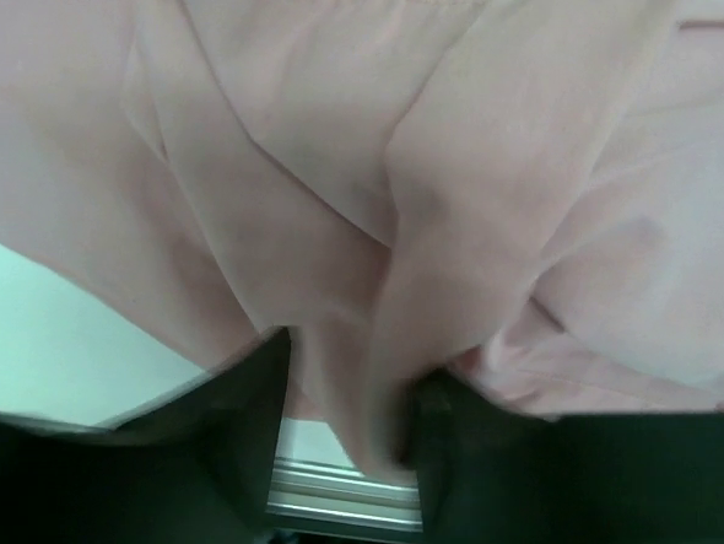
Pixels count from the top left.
Out of pixel [444, 317] and pixel [333, 359], the one further from the camera is pixel [333, 359].
In the comparison between pixel [265, 299] and pixel [633, 189], the closer to the camera is pixel [633, 189].
The camera sees pixel [155, 393] at a depth of 27.0 cm.
